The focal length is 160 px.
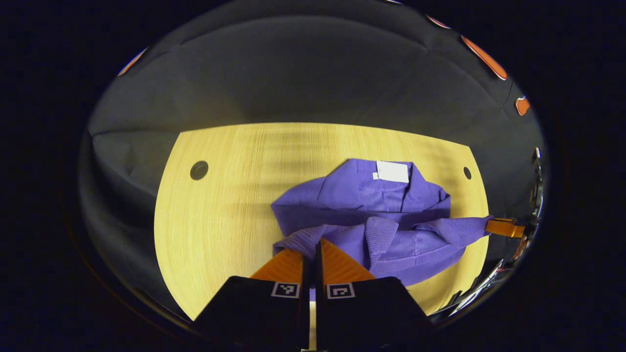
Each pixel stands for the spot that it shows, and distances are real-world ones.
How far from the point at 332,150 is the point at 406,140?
0.755ft

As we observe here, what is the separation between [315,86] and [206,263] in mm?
470

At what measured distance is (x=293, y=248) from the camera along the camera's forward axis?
0.112 meters

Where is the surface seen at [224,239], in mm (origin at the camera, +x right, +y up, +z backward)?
(-180, -139, -261)

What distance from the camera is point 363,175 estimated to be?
32.1cm

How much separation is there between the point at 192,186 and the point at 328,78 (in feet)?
1.296

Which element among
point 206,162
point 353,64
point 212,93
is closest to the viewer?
point 353,64

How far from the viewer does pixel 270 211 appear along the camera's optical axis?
29.5 centimetres

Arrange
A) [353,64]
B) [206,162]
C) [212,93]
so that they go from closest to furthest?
[353,64], [212,93], [206,162]

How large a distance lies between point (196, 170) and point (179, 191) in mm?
81

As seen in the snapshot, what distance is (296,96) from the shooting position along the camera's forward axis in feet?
0.891

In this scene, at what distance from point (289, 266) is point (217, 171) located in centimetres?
31.4

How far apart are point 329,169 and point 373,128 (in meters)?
0.187

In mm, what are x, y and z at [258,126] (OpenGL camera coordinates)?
(-136, 153, -359)

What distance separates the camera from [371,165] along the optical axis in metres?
0.332

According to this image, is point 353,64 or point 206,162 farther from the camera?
point 206,162

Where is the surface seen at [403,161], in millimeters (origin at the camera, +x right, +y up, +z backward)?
(229, 51, -344)

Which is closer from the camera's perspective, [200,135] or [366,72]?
[366,72]

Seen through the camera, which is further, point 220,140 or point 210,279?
point 220,140

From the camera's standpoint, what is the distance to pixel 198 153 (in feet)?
1.075

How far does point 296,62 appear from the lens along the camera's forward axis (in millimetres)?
181

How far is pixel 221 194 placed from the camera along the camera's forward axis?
294 millimetres

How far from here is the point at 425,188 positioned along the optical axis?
11.97 inches
